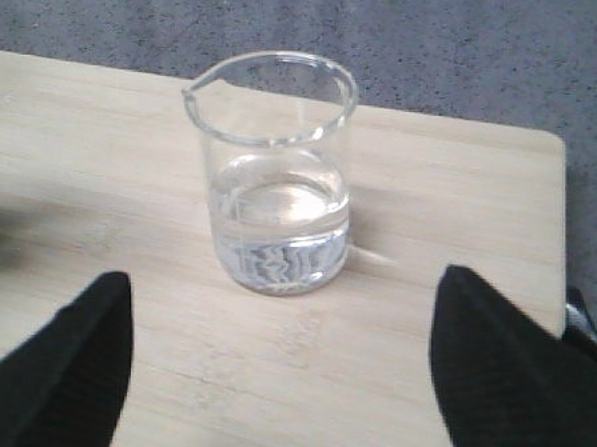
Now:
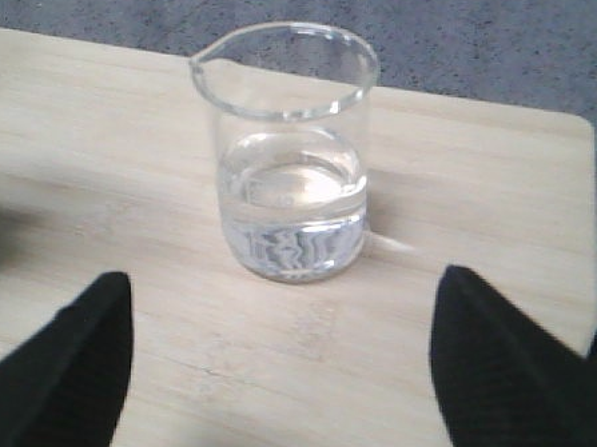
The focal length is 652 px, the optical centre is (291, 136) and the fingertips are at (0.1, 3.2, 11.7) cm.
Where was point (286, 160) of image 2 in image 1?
[273, 179]
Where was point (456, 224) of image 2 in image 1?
[433, 238]
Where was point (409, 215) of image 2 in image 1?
[389, 229]
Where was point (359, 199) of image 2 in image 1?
[343, 215]
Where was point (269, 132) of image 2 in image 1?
[257, 154]
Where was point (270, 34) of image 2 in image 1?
[257, 62]
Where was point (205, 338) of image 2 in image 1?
[198, 348]
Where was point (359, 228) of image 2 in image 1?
[342, 243]
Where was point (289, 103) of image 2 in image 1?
[276, 124]
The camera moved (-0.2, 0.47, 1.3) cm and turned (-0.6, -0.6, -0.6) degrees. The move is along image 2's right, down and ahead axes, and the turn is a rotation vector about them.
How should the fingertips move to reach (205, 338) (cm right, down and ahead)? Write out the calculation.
In image 1: (198, 348)
Lens distortion: small
Corrected for the turn = (198, 348) rotated by (0.6, 0.6, 0.6) degrees = (203, 339)
Disparity in x = 203 − 205 = -2 px, too small to triangulate
Estimated depth ≈ 17.2 cm
Right of the camera = (x − centre x) × depth ÷ focal length = (205 − 291) × 17.2 ÷ 652 = -2.3 cm
Down from the camera = (y − centre y) × depth ÷ focal length = (338 − 136) × 17.2 ÷ 652 = 5.3 cm
Offset = (right, down, depth) − fingertips = (-2.3, 5.3, 17.2) − (0.1, 3.2, 11.7) = (-2.4, 2.1, 5.5) cm
If I closed now, would that point be between the fingertips? no
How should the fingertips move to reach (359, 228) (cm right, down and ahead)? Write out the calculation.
In image 1: (342, 243)
Lens distortion: small
Corrected for the turn = (342, 243) rotated by (0.6, 0.6, 0.6) degrees = (348, 237)
Disparity in x = 348 − 359 = -11 px
Pixels from centre = 348 − 291 = 57 px
Depth = (focal length × move right − pixels from centre × move ahead) ÷ disparity = (652 × (-0.2) − 57 × 1.3) ÷ (-11) = (-130.4 − 74.1) ÷ (-11) = -204.5 ÷ (-11) = 18.6 cm
Right of the camera = (x − centre x) × depth ÷ focal length = (359 − 291) × 18.6 ÷ 652 = 1.9 cm
Down from the camera = (y − centre y) × depth ÷ focal length = (228 − 136) × 18.6 ÷ 652 = 2.6 cm
Offset = (right, down, depth) − fingertips = (1.9, 2.6, 18.6) − (0.1, 3.2, 11.7) = (1.8, -0.6, 6.9) cm
If I closed now, would that point be between the fingertips? no
